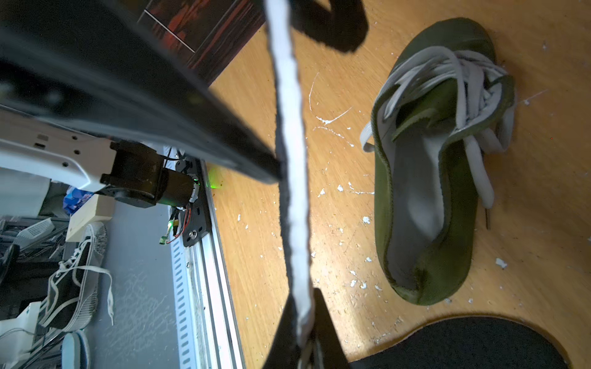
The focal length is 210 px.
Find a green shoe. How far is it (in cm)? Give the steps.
Pixel: (442, 116)
Edges: (393, 288), (468, 19)
Span in the image = sqrt((468 - 393)**2 + (288 - 19)**2) = 279 px
Actual span ~ 25.5 cm
Distance from the camera = focal length * actual span / span in the image = 210 * 25.5 / 279 = 19.2 cm
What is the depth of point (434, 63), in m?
0.169
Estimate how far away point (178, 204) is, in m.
0.395
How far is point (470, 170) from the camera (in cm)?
16.5
